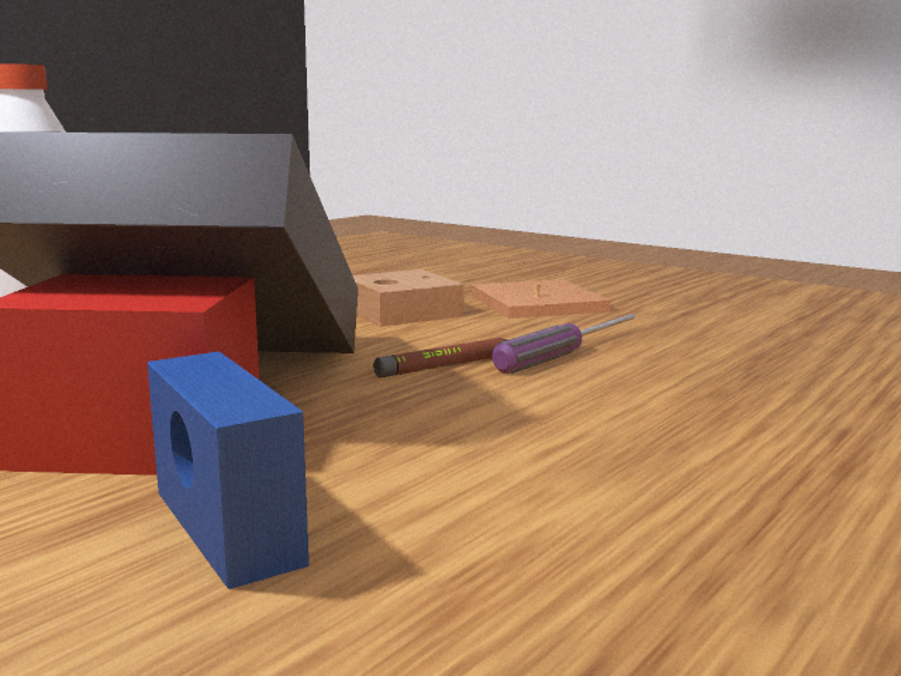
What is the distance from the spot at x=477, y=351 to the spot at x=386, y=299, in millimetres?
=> Around 109 mm
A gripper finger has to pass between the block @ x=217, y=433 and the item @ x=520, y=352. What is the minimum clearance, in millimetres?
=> Around 187 mm
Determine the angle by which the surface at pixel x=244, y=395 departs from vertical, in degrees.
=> Around 90 degrees
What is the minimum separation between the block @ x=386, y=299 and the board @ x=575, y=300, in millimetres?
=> Around 29 mm
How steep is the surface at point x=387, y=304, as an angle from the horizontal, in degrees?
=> Around 90 degrees
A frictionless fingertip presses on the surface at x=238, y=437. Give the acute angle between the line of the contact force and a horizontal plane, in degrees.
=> Around 0 degrees
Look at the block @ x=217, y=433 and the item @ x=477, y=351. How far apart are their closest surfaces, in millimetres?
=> Around 144 mm
